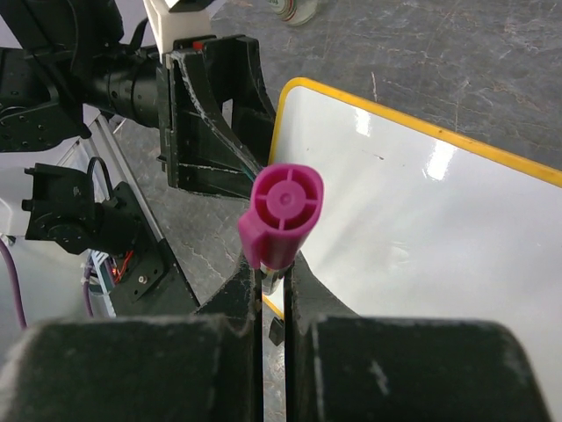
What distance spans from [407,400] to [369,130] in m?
0.194

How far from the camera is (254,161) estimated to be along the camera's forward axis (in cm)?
24.7

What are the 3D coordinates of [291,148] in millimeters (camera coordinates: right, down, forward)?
(9, -47, 255)

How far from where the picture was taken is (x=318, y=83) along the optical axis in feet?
0.752

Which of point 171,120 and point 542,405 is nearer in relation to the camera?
point 542,405

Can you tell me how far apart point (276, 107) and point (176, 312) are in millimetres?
291

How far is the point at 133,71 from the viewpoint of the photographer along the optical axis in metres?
0.262

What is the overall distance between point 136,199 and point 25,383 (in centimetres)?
53.4

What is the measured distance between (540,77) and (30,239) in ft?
1.745

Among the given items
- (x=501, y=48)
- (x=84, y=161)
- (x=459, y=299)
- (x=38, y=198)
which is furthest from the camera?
(x=84, y=161)

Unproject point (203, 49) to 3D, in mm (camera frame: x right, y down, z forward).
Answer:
(-52, -111, 235)

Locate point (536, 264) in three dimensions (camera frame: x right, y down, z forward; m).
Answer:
(0.123, 0.025, 0.162)

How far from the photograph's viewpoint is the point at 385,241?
0.721ft

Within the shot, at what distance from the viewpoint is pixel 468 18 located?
35.6 cm

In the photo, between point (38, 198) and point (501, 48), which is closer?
point (501, 48)

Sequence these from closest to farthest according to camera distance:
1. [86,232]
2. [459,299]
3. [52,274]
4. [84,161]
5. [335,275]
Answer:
[459,299] < [335,275] < [86,232] < [52,274] < [84,161]

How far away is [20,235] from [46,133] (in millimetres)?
141

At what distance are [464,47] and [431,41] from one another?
0.120 feet

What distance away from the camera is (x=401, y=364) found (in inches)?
1.30

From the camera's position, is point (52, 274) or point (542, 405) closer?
point (542, 405)

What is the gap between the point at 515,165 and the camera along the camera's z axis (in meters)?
0.159

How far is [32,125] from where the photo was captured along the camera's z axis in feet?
0.917

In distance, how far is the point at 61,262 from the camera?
575 mm
